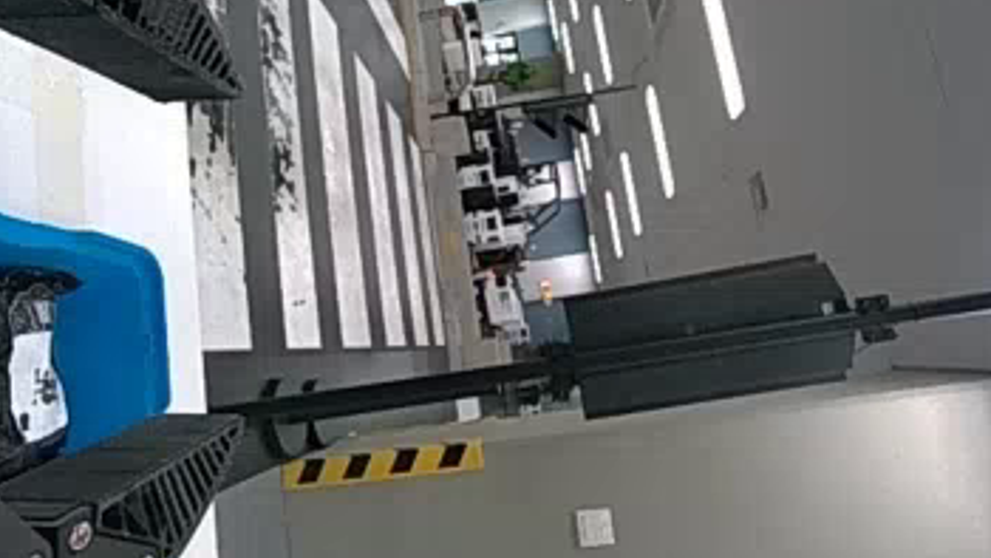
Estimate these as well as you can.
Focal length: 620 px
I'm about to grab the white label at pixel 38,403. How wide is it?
27 mm.
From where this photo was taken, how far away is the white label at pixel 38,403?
371 mm.
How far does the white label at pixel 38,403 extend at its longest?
64 mm.
